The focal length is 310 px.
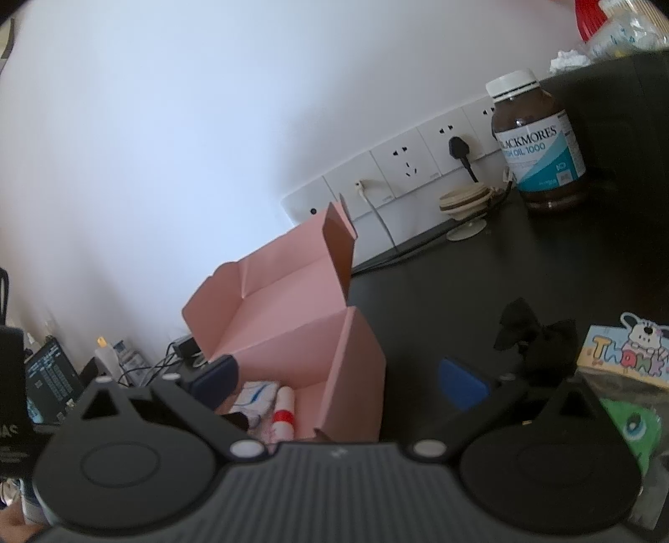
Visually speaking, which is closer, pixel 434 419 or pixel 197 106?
pixel 434 419

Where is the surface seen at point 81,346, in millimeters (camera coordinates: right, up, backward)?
(-817, -197, -720)

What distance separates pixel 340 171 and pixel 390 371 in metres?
0.342

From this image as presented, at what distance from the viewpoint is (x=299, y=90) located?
42.1cm

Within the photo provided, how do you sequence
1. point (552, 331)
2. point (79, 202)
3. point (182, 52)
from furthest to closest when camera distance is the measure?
point (79, 202) → point (182, 52) → point (552, 331)

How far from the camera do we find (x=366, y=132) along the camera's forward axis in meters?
0.440

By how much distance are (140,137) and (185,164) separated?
133 mm

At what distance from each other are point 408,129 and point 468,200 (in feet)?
0.484

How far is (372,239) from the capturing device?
0.500 metres

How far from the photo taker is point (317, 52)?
392 mm

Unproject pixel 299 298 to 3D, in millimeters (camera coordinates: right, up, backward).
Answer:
(-34, -11, -276)

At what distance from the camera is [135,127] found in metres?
0.458

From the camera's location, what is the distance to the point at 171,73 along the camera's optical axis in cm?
41.3

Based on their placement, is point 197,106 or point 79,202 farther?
point 79,202

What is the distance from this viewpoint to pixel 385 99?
41.5 centimetres

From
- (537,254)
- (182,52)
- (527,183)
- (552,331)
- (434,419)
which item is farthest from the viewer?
(182,52)

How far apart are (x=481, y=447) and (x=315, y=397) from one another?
202mm

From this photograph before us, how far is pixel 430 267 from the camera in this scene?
351 millimetres

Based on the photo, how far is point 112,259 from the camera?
0.580 meters

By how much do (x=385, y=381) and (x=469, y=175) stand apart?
370 millimetres

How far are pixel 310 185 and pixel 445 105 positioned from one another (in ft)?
0.844

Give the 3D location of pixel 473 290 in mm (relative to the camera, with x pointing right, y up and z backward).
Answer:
(123, -5, -261)

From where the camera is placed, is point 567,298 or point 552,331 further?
point 567,298
